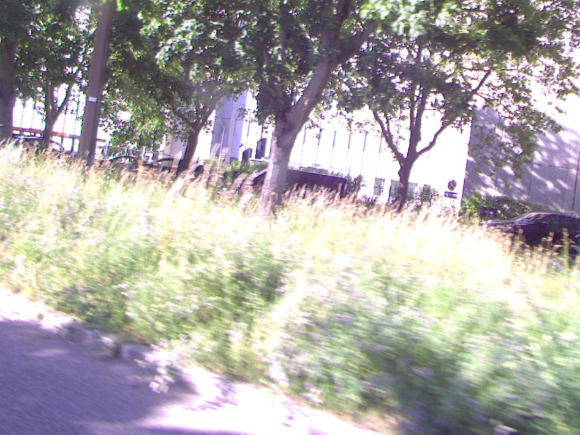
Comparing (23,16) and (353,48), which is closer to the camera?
(353,48)

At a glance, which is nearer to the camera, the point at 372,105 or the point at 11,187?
the point at 11,187

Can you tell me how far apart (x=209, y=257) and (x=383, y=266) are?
1805 mm

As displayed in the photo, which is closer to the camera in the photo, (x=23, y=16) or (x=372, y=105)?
(x=372, y=105)

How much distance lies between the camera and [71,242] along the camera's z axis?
5.92 metres

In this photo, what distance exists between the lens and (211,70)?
1594 centimetres

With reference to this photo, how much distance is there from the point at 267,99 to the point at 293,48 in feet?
4.74

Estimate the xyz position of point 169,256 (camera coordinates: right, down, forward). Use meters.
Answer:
(-1.08, 0.33, 5.68)

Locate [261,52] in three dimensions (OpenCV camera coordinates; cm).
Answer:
(-62, -352, 1331)

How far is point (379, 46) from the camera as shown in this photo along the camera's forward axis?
1271 centimetres

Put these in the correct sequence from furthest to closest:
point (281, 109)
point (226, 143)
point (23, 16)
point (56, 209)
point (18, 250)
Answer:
point (226, 143) → point (23, 16) → point (281, 109) → point (56, 209) → point (18, 250)

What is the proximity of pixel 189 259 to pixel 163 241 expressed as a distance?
289 mm

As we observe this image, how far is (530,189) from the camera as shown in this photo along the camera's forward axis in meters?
32.0

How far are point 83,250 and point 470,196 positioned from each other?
88.5ft

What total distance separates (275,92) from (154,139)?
42939 millimetres

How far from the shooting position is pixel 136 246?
18.8ft

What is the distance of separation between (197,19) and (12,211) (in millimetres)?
8546

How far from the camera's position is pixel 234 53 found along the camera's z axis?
1345 cm

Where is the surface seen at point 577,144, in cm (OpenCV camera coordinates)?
(1551, -378, 3099)

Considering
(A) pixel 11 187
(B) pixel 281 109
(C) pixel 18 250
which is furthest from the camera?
(B) pixel 281 109

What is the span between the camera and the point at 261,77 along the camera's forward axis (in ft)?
49.1

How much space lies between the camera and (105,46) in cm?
1816

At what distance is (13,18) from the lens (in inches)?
676
